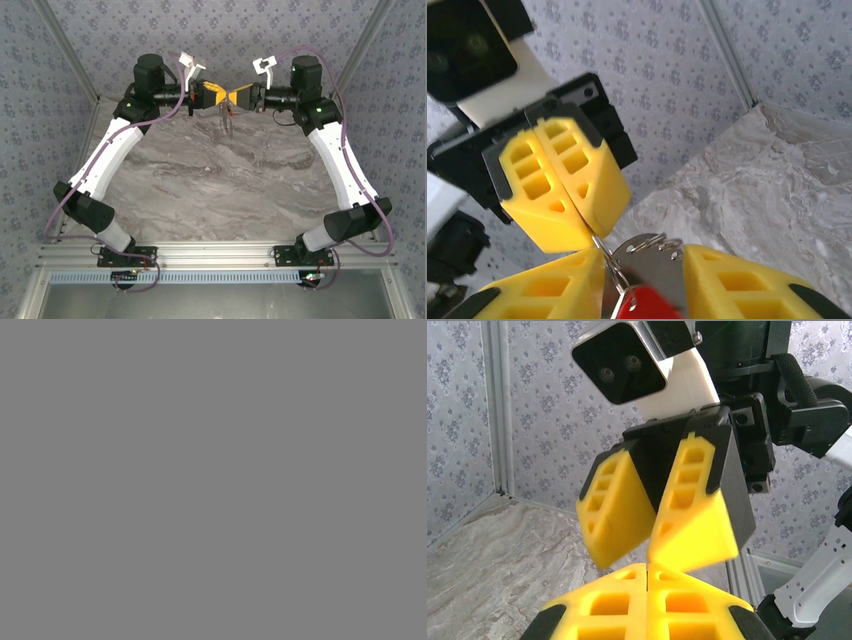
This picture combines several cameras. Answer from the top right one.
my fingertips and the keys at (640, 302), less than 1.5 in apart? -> yes
